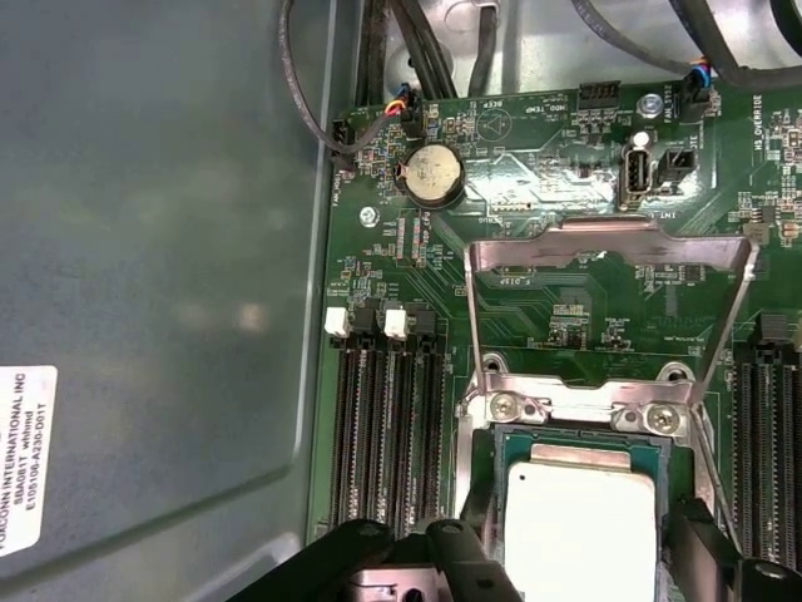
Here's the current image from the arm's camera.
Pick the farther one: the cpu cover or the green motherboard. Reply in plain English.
Between the cpu cover and the green motherboard, the object deeper in the scene is the green motherboard.
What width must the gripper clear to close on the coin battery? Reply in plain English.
The coin battery has a width of 2.3 cm.
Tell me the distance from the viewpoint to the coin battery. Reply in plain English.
From where the picture was taken, the coin battery is about 16.7 cm away.
